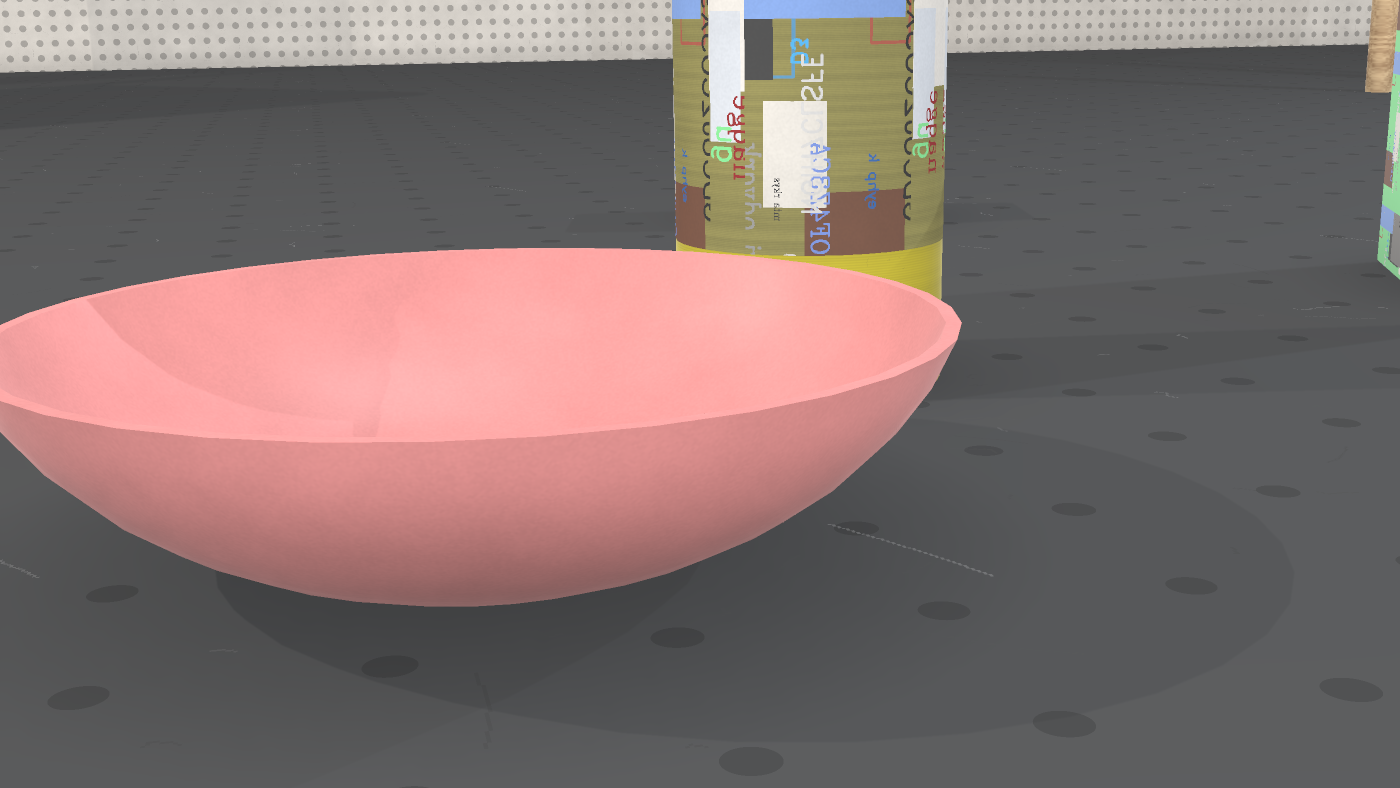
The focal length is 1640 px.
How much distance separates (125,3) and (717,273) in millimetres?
2799

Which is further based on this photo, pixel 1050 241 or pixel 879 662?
pixel 1050 241

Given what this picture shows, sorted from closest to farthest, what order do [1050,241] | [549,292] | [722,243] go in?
[549,292]
[722,243]
[1050,241]

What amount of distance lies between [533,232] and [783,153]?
0.366 metres

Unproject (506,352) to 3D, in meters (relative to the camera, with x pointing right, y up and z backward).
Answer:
(-0.048, 0.010, -0.406)

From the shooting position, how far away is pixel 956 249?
709mm

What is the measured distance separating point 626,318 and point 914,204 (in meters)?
0.089

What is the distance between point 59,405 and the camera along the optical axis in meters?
0.324

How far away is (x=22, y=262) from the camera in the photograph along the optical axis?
0.706 meters

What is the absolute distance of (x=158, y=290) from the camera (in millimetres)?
371

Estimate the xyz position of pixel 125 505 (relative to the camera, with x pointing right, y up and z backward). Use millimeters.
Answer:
(-92, -18, -261)

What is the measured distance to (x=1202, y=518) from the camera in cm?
34.0

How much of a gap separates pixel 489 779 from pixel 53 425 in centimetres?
8.9

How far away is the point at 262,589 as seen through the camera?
0.305 metres

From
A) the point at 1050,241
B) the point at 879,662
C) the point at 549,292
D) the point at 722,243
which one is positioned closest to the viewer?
the point at 879,662

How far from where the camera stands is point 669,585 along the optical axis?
0.999 ft

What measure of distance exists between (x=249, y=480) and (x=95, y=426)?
0.026 metres

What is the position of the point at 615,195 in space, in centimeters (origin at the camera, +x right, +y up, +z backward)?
(-4.8, 11.2, -92.4)

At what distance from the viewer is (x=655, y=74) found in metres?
2.477

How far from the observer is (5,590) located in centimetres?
30.6

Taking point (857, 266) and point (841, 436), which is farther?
point (857, 266)

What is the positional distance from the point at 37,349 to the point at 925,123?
0.231m
